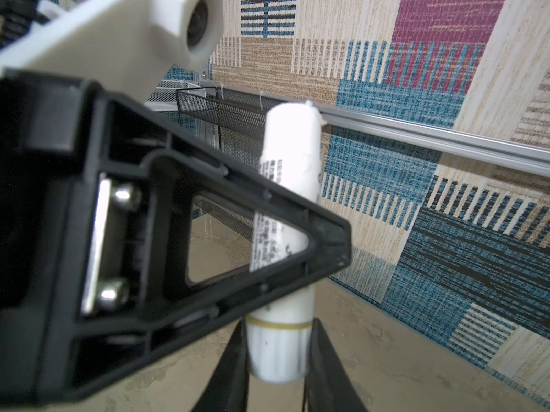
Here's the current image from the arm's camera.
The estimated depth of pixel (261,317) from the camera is 76mm.
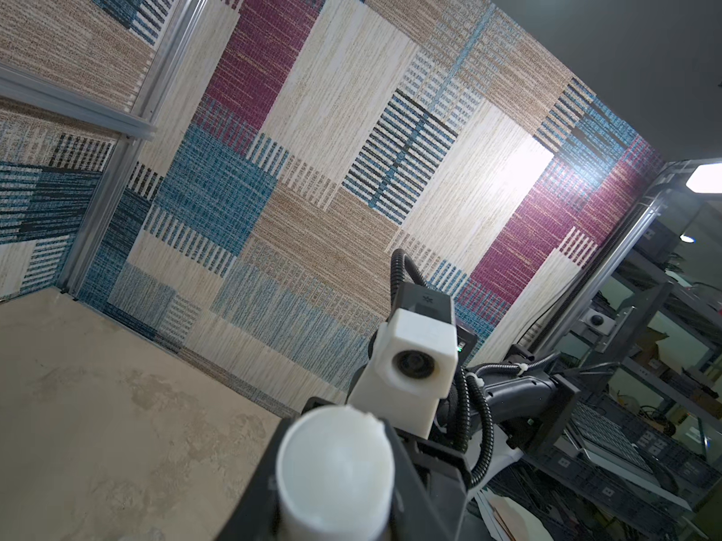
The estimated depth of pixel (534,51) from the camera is 628mm.
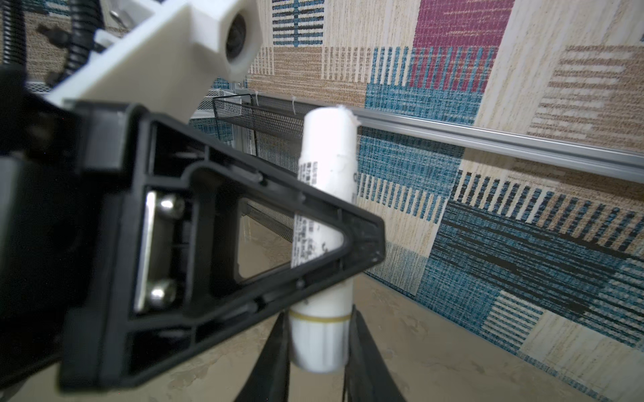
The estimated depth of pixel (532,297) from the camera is 431mm.
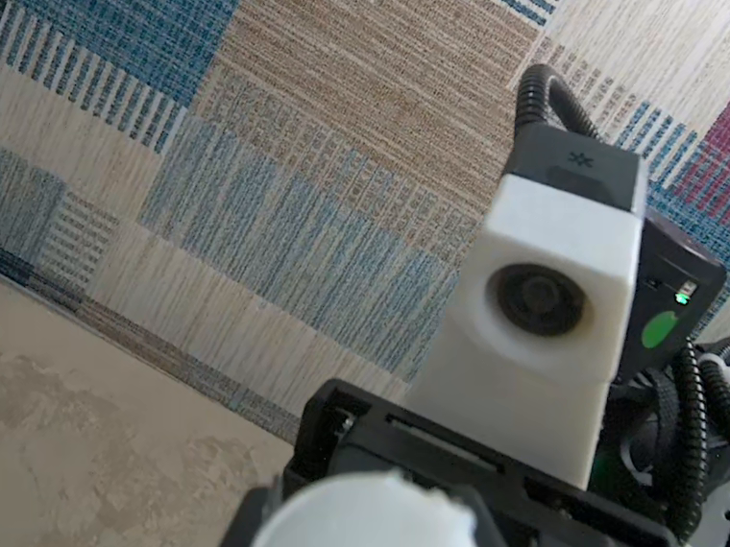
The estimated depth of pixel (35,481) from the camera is 563mm.
